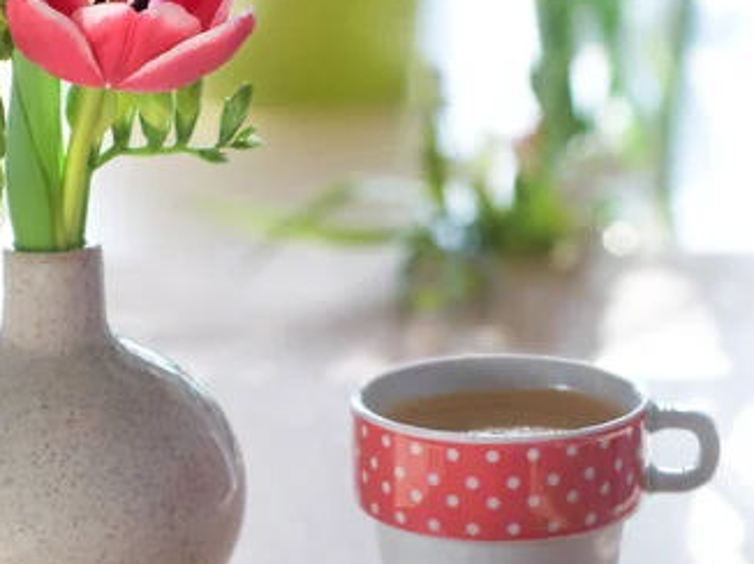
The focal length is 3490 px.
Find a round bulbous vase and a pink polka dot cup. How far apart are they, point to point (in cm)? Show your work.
Round bulbous vase: pixel (54, 475), depth ≈ 84.2 cm
Pink polka dot cup: pixel (514, 505), depth ≈ 83.7 cm
Offset across the image ≈ 11.1 cm
Depth offset = 84.2 - 83.7 = 0.5 cm
Total distance = sqrt(offset across the image^2 + depth offset^2) = sqrt(11.1^2 + 0.5^2) = 11.1 cm
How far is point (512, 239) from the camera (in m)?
1.31
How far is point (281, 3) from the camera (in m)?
1.79
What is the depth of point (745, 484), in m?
0.99
